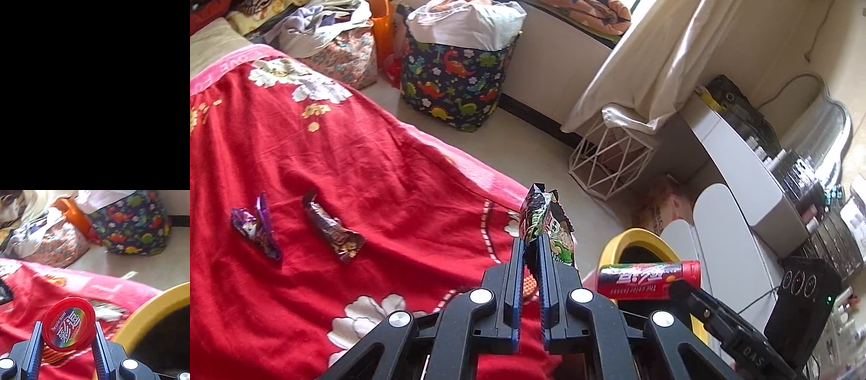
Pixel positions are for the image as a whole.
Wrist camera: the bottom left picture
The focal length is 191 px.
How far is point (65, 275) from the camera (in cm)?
44.5
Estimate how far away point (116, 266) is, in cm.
126.5
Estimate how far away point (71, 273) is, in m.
0.445
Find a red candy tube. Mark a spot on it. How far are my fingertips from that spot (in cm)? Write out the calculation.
Where the fingertips would meet: pixel (69, 333), depth ≈ 12.9 cm
Red candy tube: pixel (69, 323), depth ≈ 10.4 cm
Forward = object depth − fingertip depth = 10.4 − 12.9 = -2.5 cm
Right of the fingertips ≈ 0.0 cm
Down from the fingertips ≈ -1.3 cm
Distance = √(forward² + right² + down²) = √((-2.5)² + 0.0² + (-1.3)²) = 2.8 cm
